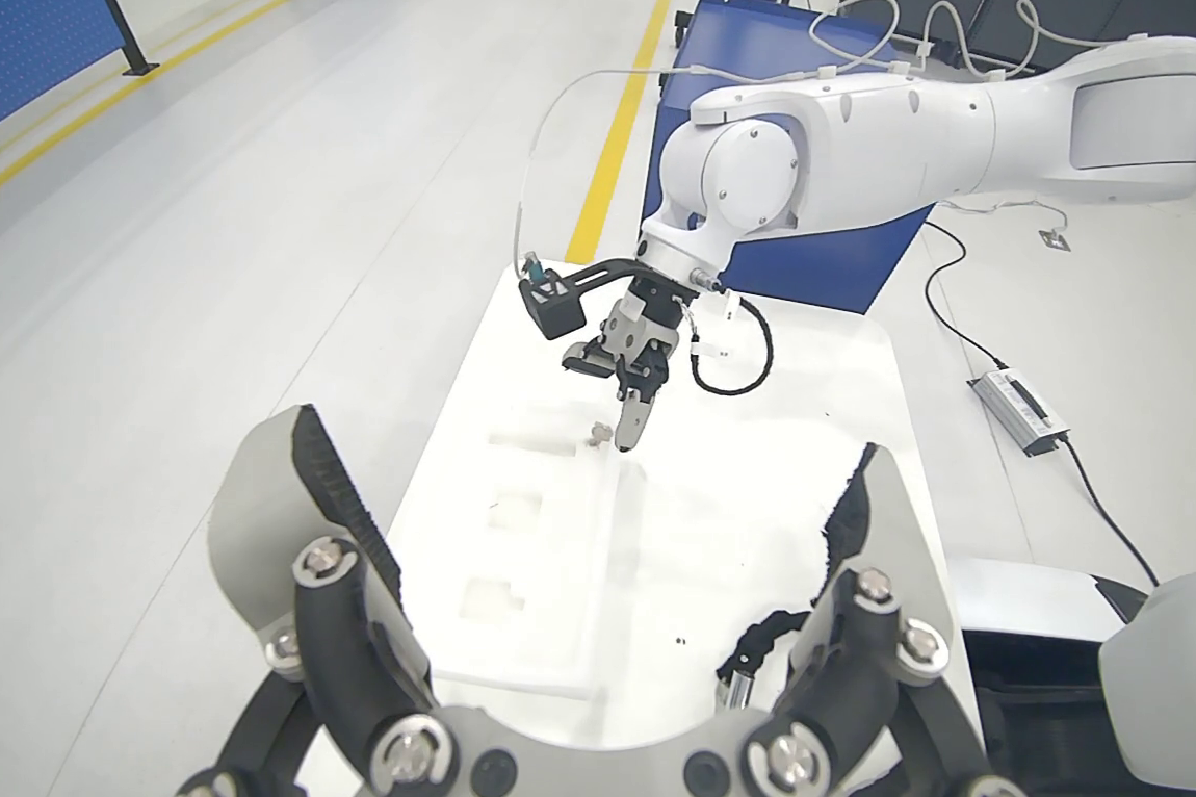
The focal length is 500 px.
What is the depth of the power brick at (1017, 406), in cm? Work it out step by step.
Physical size: about 29.0 cm
Edges: (989, 371), (1054, 450)
Apparent size = sqrt((1054 - 989)^2 + (450 - 371)^2) = 102 px
Distance from the camera = focal length * physical size / apparent size = 500 * 29.0 / 102 = 142.2 cm
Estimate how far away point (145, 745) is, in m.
0.848
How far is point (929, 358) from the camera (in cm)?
164.2
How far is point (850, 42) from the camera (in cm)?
92.9
